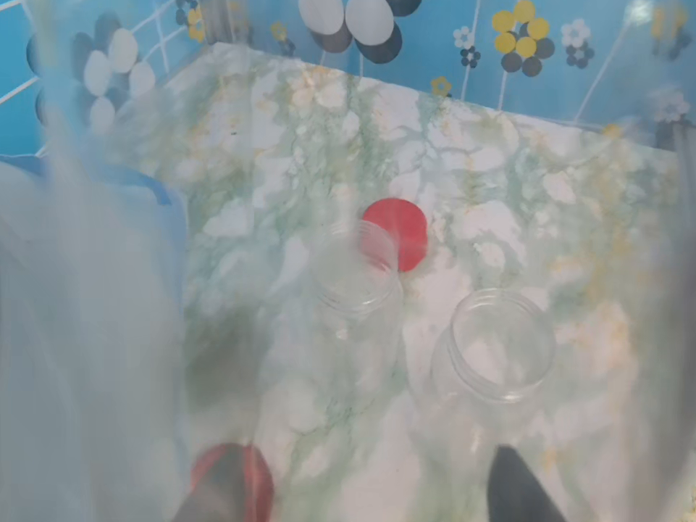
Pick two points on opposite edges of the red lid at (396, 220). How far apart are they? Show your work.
True size ≈ 7.9 cm
Opposite edges: (381, 199), (423, 258)
Size in the image = √((423 − 381)² + (258 − 199)²) = 72 px
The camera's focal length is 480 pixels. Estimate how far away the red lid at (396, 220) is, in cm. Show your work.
Depth = focal length × true size ÷ size in the image = 480 × 7.9 ÷ 72 = 52.7 cm
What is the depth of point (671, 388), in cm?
41.1
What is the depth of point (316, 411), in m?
0.393
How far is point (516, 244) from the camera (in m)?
0.520
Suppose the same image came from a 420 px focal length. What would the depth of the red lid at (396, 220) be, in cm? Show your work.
Depth = focal length × true size ÷ size in the image = 420 × 7.9 ÷ 72 = 46.1 cm
